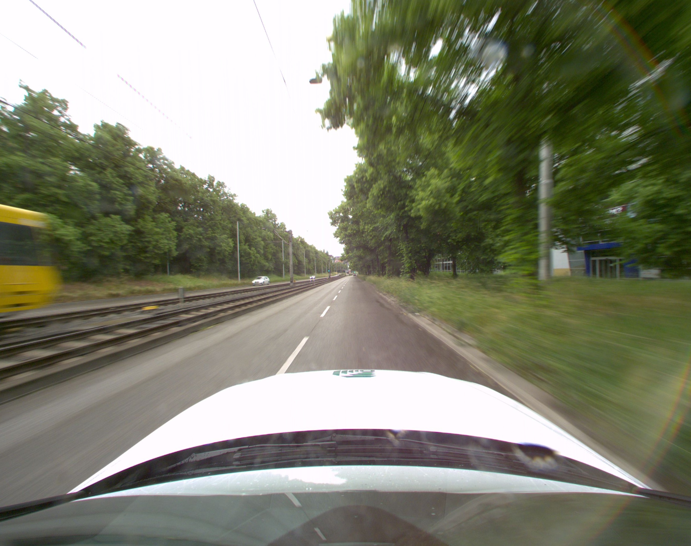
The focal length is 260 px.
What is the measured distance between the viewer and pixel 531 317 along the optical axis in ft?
13.2

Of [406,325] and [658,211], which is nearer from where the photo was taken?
[406,325]

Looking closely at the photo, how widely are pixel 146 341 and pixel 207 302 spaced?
943cm

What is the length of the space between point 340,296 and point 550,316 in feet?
44.2

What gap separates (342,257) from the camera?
5330 centimetres

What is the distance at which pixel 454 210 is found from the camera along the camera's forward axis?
39.9 feet

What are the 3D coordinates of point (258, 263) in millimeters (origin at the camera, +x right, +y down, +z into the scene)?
(-19094, -1568, 53727)

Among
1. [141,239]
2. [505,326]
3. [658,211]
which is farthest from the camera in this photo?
[141,239]

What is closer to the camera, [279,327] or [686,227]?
[279,327]

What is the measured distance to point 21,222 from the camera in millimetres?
7562

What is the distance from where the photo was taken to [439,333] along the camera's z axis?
20.0 feet

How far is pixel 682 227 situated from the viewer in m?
13.5

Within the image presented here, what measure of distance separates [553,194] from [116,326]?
15014 mm

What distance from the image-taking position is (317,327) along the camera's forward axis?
7264mm

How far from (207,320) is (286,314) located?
291 centimetres

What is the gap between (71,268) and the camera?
884cm

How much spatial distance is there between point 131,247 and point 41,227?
1978 cm

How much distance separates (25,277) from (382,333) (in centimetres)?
1048

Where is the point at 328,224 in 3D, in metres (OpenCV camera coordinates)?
(-2.22, -4.83, 26.72)

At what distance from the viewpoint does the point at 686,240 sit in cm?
1354

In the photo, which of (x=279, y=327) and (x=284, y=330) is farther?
(x=279, y=327)

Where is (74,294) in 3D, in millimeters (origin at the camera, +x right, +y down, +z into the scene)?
(-9523, 797, 8933)

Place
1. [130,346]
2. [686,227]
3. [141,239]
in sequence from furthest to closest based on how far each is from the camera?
[141,239]
[686,227]
[130,346]
